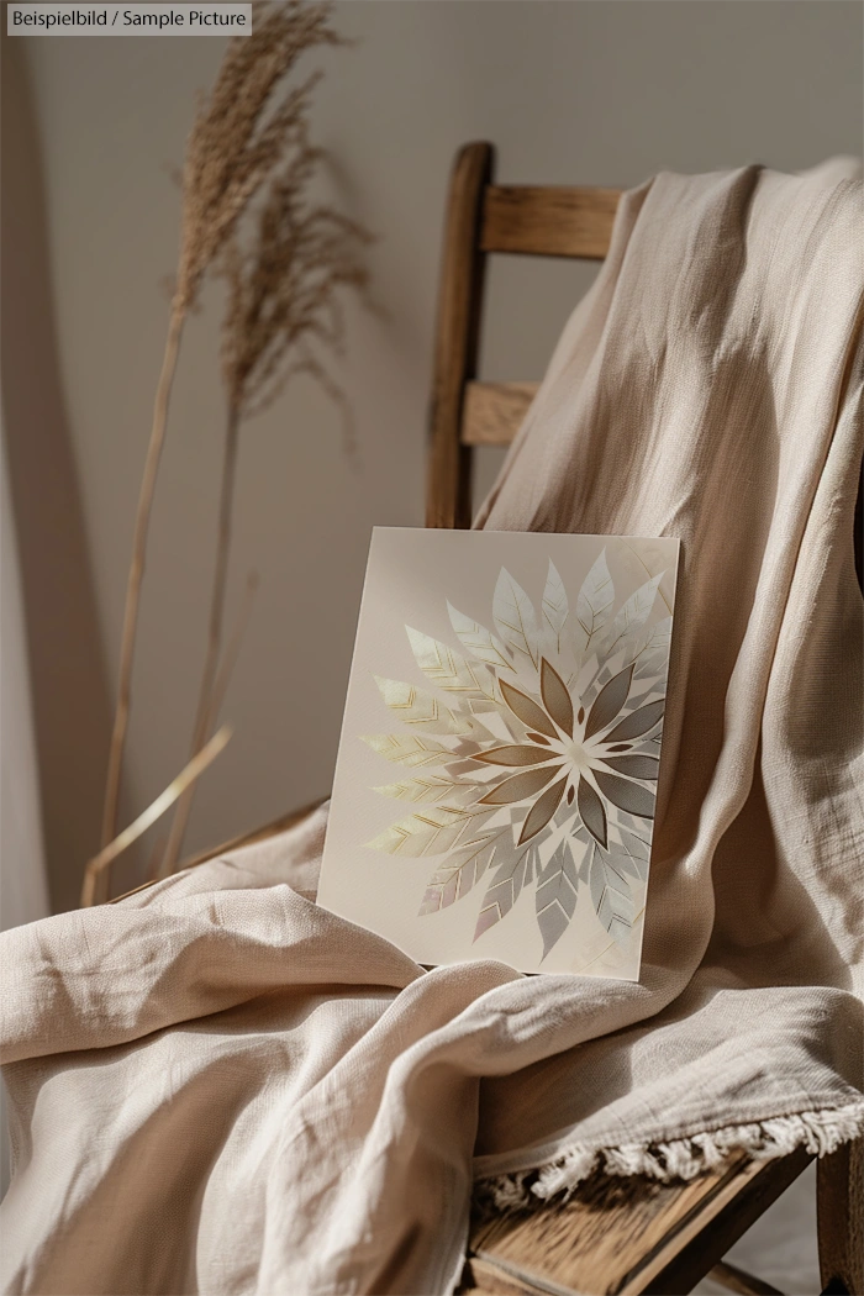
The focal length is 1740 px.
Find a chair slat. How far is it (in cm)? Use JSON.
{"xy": [548, 221], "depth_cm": 125.5}
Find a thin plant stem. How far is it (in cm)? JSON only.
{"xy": [137, 573], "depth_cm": 145.5}
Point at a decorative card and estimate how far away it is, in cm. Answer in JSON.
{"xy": [505, 746], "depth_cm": 103.8}
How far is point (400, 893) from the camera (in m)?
1.02
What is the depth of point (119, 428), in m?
1.58
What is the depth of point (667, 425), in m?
1.09
